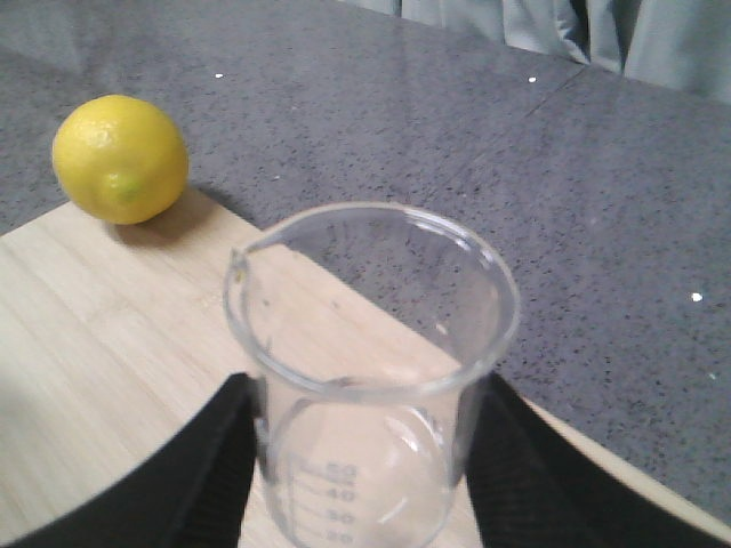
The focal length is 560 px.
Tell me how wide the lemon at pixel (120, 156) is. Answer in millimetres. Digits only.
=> 63
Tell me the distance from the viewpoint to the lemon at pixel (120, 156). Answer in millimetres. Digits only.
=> 267
